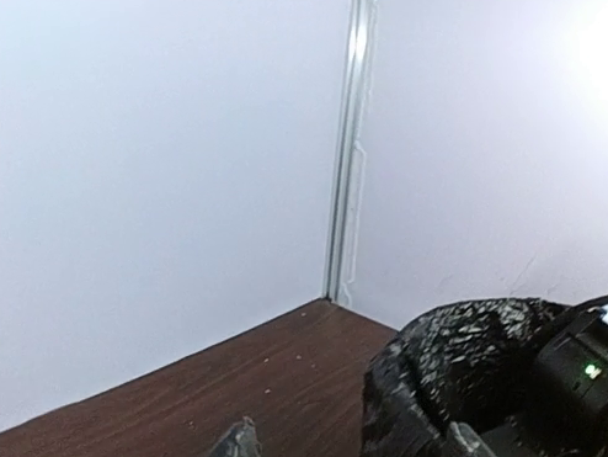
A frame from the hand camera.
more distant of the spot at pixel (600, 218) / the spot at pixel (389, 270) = spot at pixel (389, 270)
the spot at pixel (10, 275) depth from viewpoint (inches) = 17.5
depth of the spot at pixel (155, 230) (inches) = 23.9
